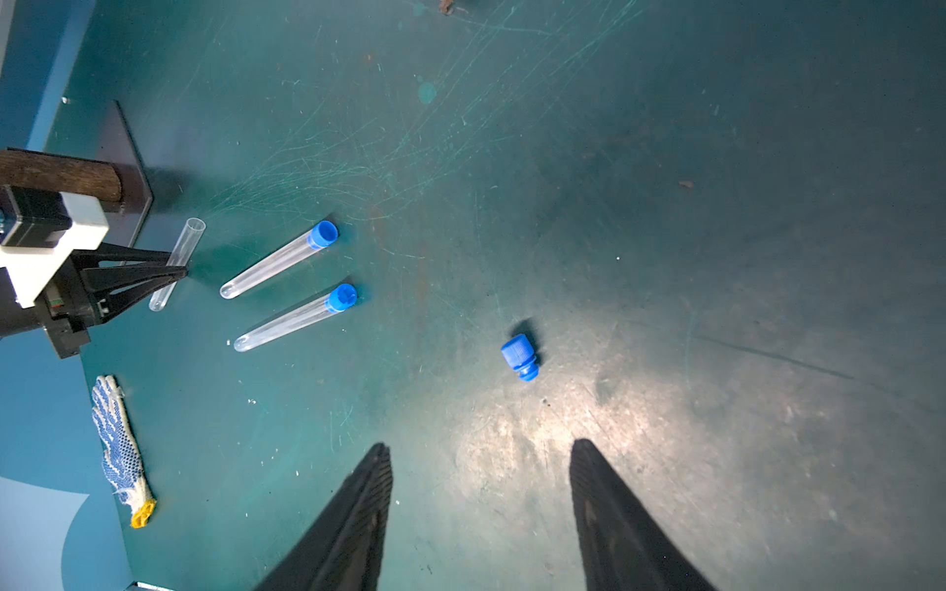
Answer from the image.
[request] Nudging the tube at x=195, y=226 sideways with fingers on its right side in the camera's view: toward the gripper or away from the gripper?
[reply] away from the gripper
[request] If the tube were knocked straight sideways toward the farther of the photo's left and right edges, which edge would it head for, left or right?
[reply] right
